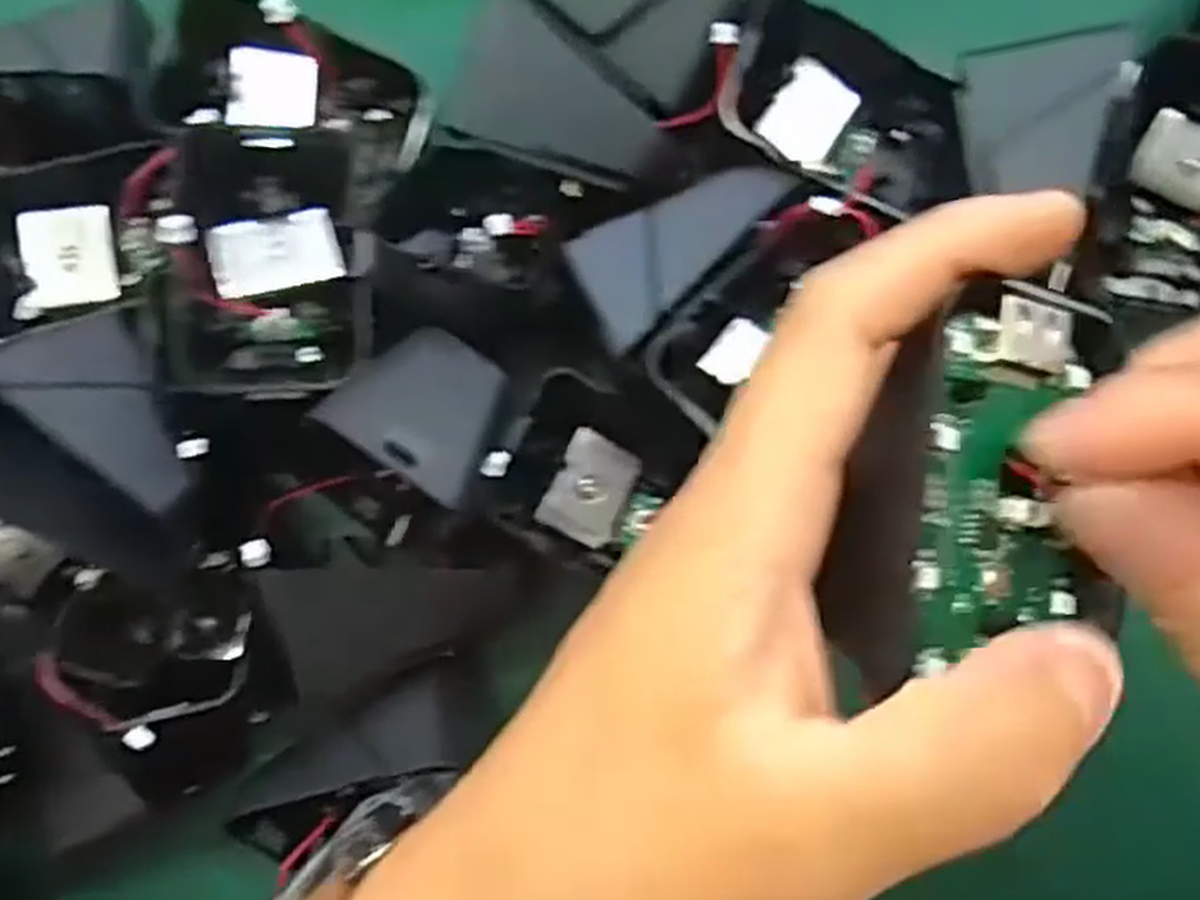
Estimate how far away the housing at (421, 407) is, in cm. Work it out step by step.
Endpoints: (319, 403), (463, 501)
Physical size ≈ 4.1 cm
Apparent size = √((463 − 319)² + (501 − 403)²) = 174 px
Focal length ≈ 1010 px
Distance = focal length × physical size ÷ apparent size = 1010 × 4.1 ÷ 174 = 23.8 cm
